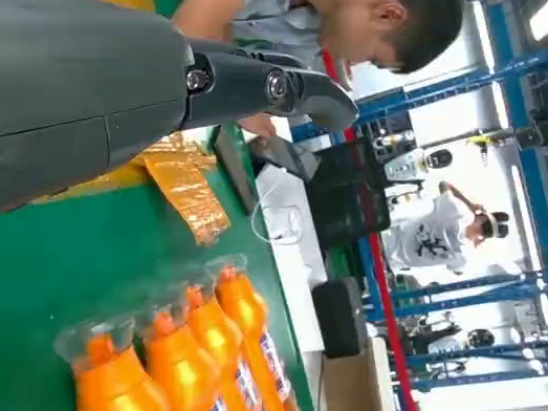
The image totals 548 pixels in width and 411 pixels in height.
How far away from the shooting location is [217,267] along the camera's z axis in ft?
2.03

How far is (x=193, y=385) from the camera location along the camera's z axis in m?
0.40

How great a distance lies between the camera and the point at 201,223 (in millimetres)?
519

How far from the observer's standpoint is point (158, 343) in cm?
41.2

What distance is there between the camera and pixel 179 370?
407mm

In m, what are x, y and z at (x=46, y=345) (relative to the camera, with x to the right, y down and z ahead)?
(-0.178, 0.109, 0.335)

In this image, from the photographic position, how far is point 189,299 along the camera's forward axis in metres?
0.48

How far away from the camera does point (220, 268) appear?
0.61 m

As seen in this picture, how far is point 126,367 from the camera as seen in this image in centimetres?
31.7

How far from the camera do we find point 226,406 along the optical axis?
46.5 centimetres
